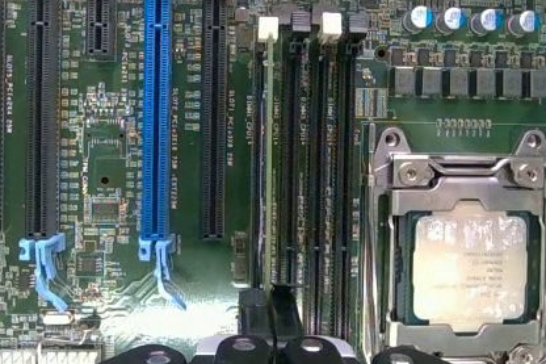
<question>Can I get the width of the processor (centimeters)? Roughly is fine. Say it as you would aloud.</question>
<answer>Four centimetres.</answer>
